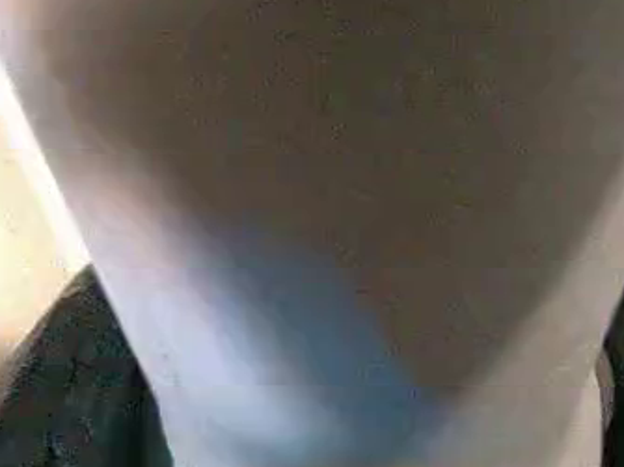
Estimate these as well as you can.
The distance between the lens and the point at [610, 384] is 7.9 cm.
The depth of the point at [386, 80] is 4.4 cm.
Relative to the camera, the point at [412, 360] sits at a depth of 5.7 cm.
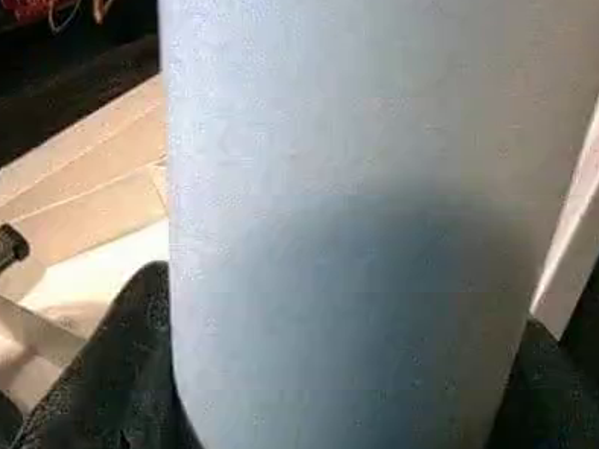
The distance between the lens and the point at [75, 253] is 36.3 cm.
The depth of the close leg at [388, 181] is 4.9 cm.
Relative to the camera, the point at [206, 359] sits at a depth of 6.2 cm.
